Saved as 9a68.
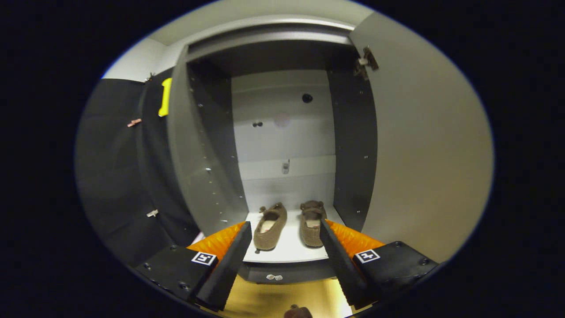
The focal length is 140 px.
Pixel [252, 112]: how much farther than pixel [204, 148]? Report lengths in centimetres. 17.7 cm
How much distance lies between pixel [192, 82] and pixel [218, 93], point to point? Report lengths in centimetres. 13.9 cm
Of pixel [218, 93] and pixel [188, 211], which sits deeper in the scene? pixel [188, 211]
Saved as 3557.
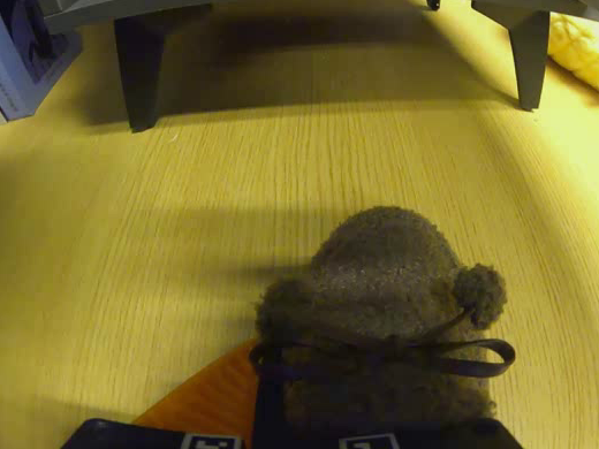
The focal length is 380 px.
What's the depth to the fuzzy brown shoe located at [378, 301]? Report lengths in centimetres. 12.0 cm
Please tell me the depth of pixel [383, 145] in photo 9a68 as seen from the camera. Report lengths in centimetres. 20.5 cm
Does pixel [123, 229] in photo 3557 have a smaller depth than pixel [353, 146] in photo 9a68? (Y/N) Y
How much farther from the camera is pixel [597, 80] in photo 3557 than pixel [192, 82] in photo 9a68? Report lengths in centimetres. 6.7 cm
